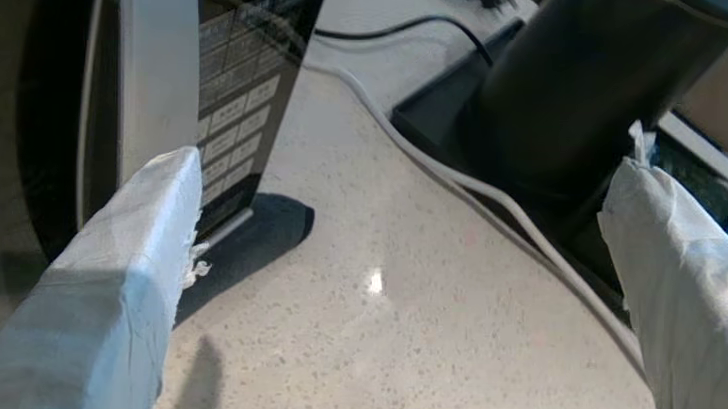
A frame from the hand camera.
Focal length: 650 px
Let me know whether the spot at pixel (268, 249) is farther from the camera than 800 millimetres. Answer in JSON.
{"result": false}
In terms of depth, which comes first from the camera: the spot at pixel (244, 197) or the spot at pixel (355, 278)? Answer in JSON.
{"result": "spot at pixel (244, 197)"}
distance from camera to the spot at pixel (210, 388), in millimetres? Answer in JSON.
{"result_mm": 358}
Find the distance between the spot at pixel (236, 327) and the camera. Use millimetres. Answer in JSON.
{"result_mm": 386}
